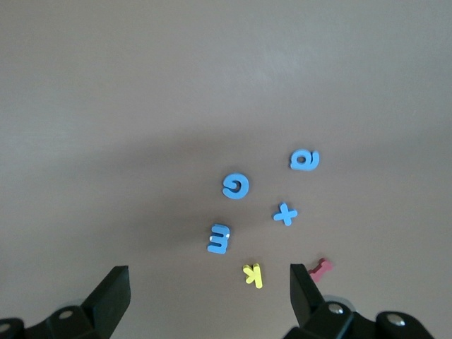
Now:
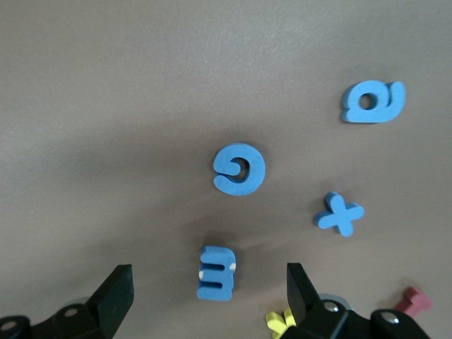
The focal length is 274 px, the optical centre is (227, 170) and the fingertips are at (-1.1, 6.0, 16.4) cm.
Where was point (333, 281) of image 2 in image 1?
[280, 249]
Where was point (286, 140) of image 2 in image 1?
[260, 173]
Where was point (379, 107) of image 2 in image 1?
[306, 163]
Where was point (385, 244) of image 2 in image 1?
[309, 232]
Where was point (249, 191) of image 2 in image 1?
[240, 197]
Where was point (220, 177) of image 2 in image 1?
[226, 189]
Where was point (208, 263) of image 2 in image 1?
[215, 232]
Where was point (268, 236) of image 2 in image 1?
[247, 222]
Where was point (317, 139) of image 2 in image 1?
[276, 175]
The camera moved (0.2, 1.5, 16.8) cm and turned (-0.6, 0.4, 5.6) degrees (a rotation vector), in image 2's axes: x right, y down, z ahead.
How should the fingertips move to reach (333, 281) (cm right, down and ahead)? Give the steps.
Match in image 1: (280, 249)
Lens distortion: small
Corrected for the turn = (280, 249) rotated by (0.6, -0.4, -5.6) degrees = (285, 240)
Parallax in x = 285 - 333 = -48 px
Pixels from centre = 285 - 227 = 58 px
Depth = (focal length · move right - pixels from centre · move ahead) / parallax = (274 · 0.2 - 58 · 16.8) / (-48) = (54.8 - 974.4) / (-48) = -919.6 / (-48) = 19.2 cm
Right of the camera = (x - centre x) · depth / focal length = (333 - 227) · 19.2 / 274 = 7.4 cm
Down from the camera = (y - centre y) · depth / focal length = (281 - 170) · 19.2 / 274 = 7.8 cm
From the fingertips = (right, down, depth) - fingertips = (7.4, 7.8, 19.2) - (-1.1, 6.0, 16.4) = (8.5, 1.8, 2.8) cm
Between the fingers? no
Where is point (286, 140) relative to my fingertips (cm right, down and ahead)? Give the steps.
Match in image 1: (260, 173)
Lens distortion: small
Corrected for the turn = (260, 173) rotated by (0.6, -0.4, -5.6) degrees = (258, 167)
Parallax in x = 258 - 286 = -28 px
Pixels from centre = 258 - 227 = 31 px
Depth = (focal length · move right - pixels from centre · move ahead) / parallax = (274 · 0.2 - 31 · 16.8) / (-28) = (54.8 - 520.8) / (-28) = -466 / (-28) = 16.6 cm
Right of the camera = (x - centre x) · depth / focal length = (286 - 227) · 16.6 / 274 = 3.6 cm
Down from the camera = (y - centre y) · depth / focal length = (140 - 170) · 16.6 / 274 = -1.8 cm
From the fingertips = (right, down, depth) - fingertips = (3.6, -1.8, 16.6) - (-1.1, 6.0, 16.4) = (4.7, -7.8, 0.2) cm
Between the fingers? no
